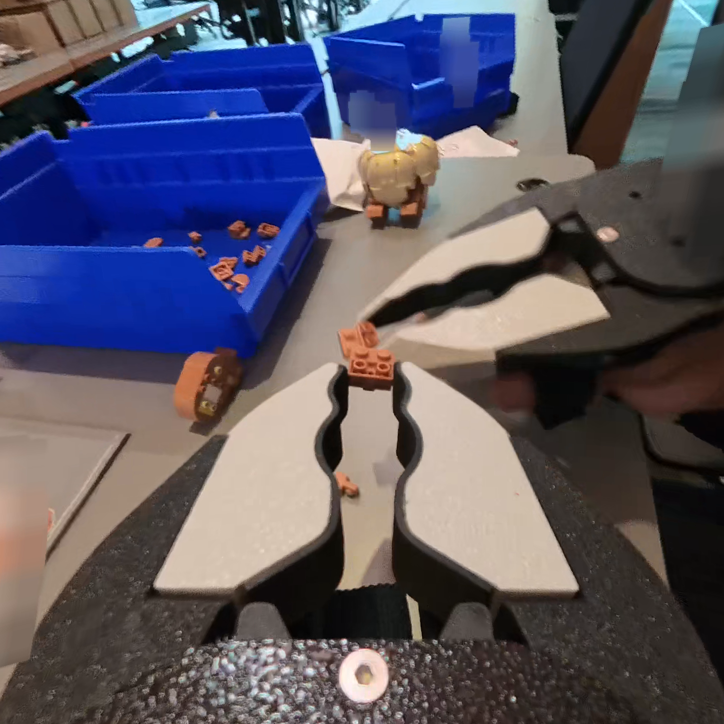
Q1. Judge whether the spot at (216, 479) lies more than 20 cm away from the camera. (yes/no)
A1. no

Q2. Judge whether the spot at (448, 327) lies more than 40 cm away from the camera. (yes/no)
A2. no

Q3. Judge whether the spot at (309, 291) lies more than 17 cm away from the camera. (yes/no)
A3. yes

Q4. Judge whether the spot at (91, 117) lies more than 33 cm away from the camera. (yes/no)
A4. yes

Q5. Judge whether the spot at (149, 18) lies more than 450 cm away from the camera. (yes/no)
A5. no

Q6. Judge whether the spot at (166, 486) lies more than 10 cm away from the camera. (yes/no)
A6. no

